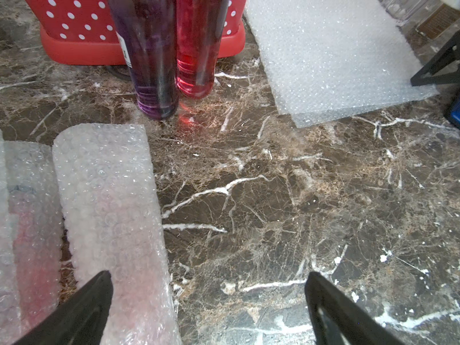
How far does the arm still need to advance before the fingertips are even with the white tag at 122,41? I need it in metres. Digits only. 0.134
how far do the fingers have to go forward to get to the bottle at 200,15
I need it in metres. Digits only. 0.160
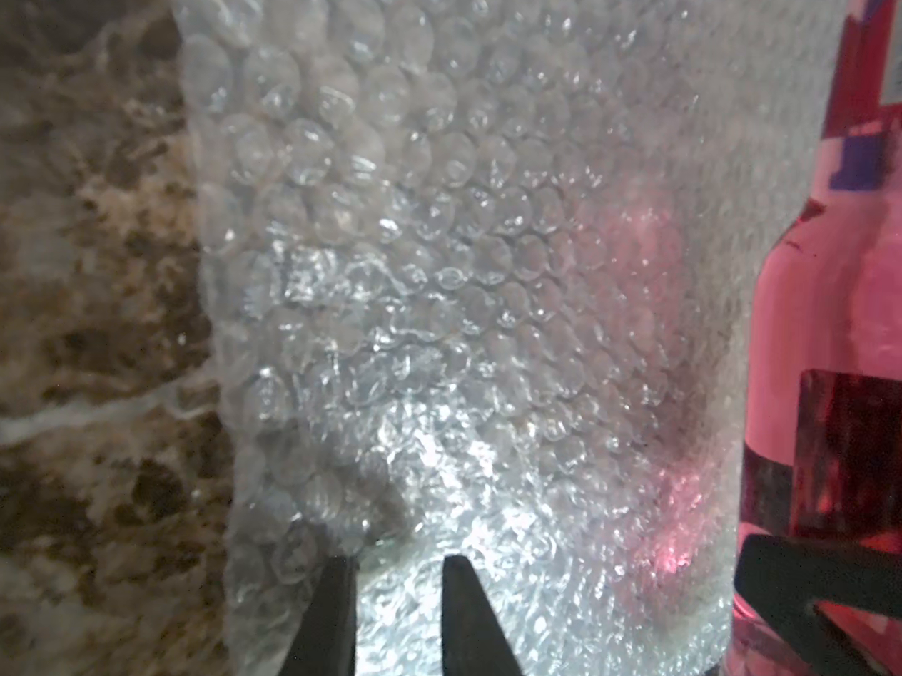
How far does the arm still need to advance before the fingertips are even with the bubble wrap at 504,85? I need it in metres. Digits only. 0.050
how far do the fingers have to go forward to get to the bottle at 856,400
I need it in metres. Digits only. 0.021
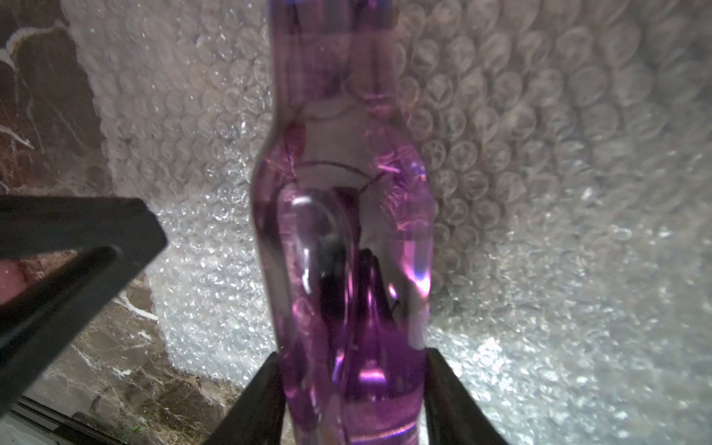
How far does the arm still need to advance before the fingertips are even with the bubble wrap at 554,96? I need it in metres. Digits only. 0.023
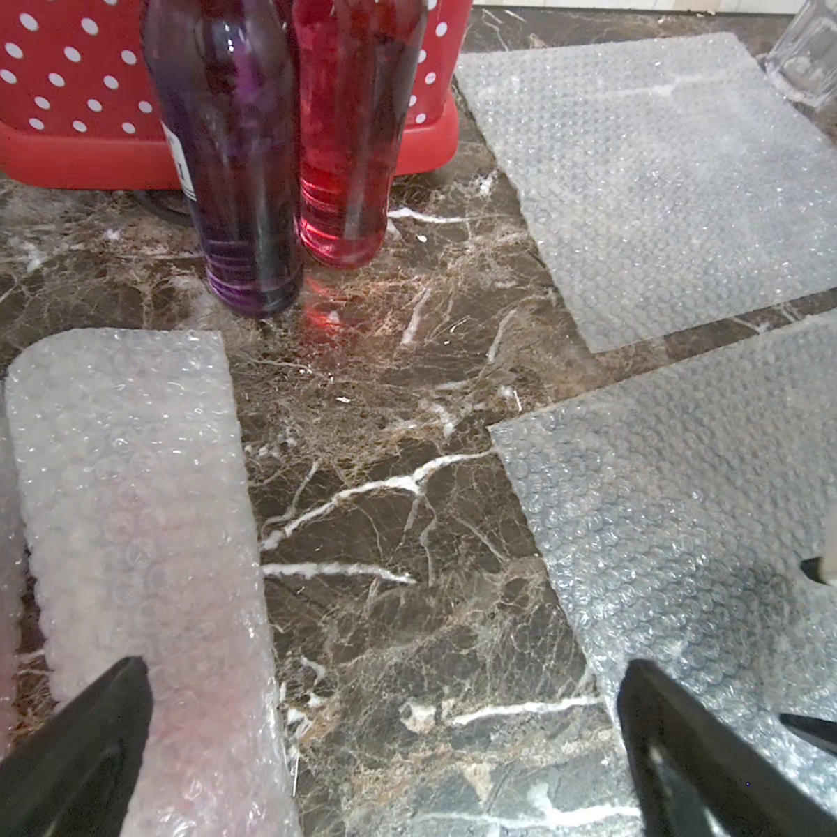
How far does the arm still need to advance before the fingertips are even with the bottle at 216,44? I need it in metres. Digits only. 0.119
